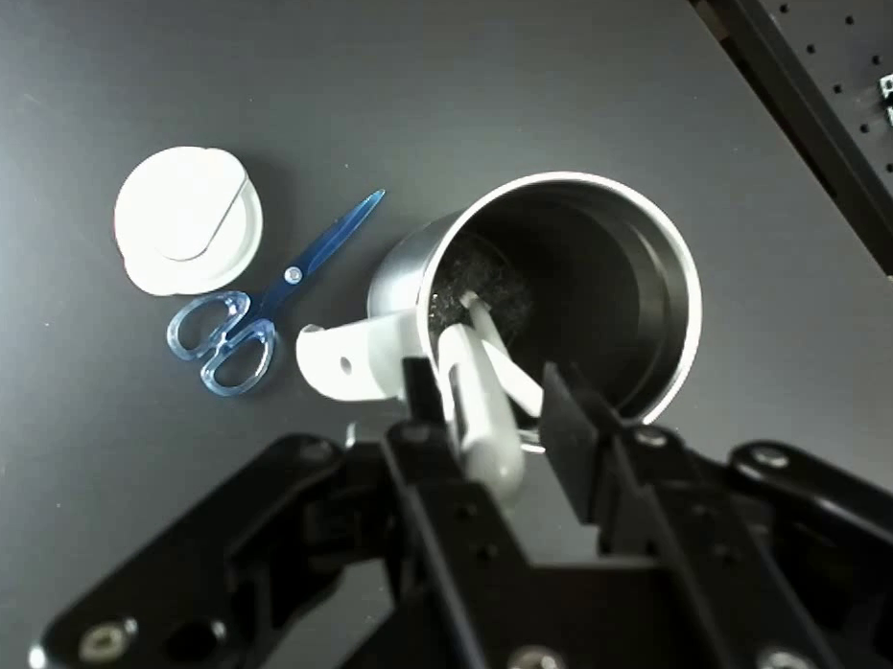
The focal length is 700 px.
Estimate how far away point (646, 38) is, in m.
0.441
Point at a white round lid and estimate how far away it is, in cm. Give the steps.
Position in the image: (189, 217)
Edge pixels: (115, 220), (261, 220)
Apparent size = 261 − 115 = 146 px
Actual size ≈ 8.7 cm
Depth = focal length × actual size / apparent size = 700 × 8.7 / 146 = 41.7 cm
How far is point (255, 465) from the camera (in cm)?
11.7
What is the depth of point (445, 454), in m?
0.122
